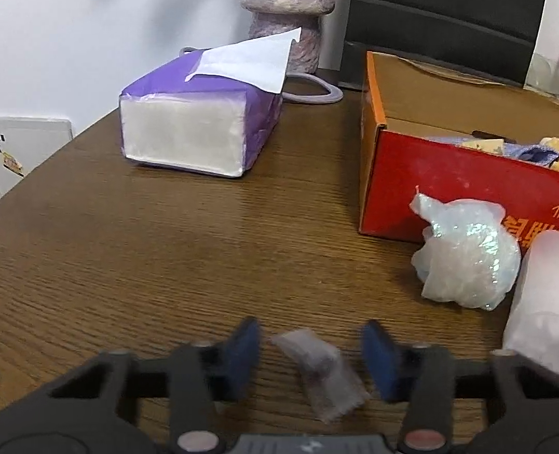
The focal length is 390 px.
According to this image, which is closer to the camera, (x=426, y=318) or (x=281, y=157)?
(x=426, y=318)

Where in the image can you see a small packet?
[322, 375]

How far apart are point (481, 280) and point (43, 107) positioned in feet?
3.04

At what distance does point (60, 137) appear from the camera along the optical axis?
78.3cm

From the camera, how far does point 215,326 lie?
0.577ft

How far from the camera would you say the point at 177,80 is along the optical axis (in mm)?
253

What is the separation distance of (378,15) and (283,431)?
46.9 centimetres

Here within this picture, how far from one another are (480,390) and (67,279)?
201mm

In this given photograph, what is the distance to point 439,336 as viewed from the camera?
0.569 ft

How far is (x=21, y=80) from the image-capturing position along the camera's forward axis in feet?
2.37

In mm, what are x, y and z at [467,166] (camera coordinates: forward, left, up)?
(186, -99, 33)

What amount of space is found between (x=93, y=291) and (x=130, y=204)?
80 mm

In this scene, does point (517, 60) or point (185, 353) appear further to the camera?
point (517, 60)

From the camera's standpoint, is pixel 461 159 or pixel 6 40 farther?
pixel 6 40

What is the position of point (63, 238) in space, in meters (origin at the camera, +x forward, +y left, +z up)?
(0.219, 0.137, -0.007)

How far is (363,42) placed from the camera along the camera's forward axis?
451mm

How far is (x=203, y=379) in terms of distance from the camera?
8.3 cm

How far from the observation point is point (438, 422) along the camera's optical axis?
62mm
